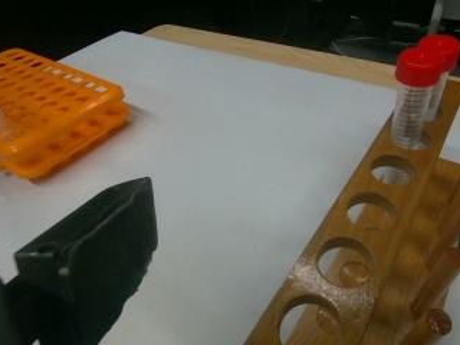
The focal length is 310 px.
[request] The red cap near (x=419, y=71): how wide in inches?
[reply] 0.8
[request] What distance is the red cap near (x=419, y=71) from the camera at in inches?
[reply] 5.7
